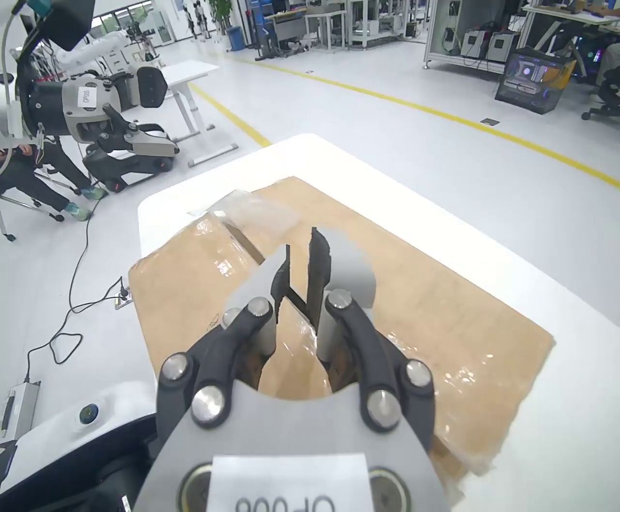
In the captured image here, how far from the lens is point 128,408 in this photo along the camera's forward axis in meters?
0.566

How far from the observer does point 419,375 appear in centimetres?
6.8

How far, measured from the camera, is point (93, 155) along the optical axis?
1640 millimetres

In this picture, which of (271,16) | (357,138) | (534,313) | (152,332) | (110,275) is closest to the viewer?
(152,332)

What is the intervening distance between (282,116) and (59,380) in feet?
8.477

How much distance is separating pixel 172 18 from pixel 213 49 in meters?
1.123

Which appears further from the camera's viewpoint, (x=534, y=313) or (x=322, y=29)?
(x=322, y=29)

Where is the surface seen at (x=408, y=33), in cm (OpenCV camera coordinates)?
(200.7, -392.6, 388.3)

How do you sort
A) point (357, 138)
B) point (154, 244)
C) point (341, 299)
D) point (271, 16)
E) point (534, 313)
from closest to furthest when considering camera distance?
point (341, 299) → point (534, 313) → point (154, 244) → point (357, 138) → point (271, 16)

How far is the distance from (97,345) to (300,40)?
18.302 feet

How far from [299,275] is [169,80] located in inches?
80.44

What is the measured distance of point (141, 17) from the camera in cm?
447.3

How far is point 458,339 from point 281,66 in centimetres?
469.5

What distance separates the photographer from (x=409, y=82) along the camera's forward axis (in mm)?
2504

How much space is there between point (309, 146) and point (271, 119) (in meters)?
1.962

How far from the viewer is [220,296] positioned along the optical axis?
21.1 cm

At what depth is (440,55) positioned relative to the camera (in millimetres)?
2508

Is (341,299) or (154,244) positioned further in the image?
(154,244)

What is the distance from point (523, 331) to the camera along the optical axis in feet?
0.496

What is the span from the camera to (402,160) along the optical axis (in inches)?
63.08

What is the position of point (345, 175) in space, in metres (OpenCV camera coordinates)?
(0.116, -0.185, 0.582)

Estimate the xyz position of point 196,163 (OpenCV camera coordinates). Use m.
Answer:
(-0.880, -0.736, 1.975)
